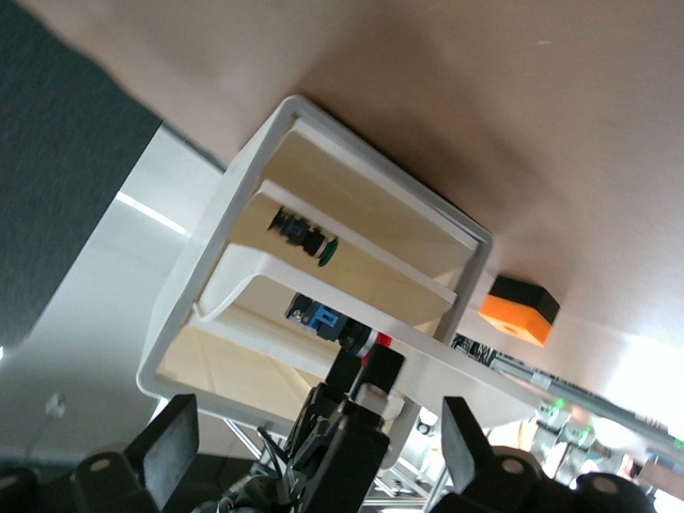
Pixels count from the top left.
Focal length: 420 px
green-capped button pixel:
(304,236)
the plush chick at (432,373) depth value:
not in this picture
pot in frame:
no
